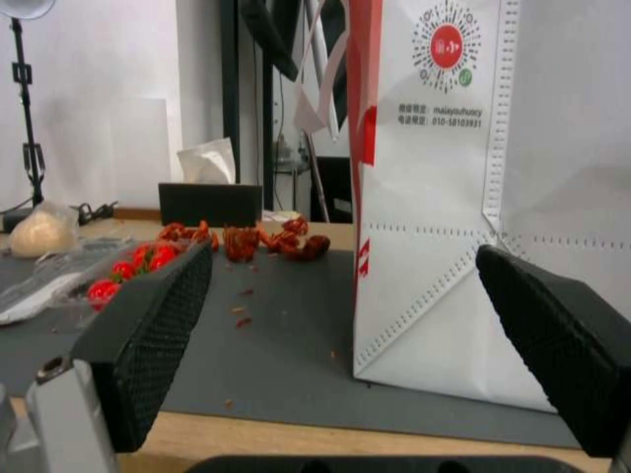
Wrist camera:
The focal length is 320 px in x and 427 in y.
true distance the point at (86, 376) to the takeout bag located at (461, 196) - 23 centimeters
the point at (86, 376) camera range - 7 centimeters
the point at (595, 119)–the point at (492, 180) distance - 7 centimeters
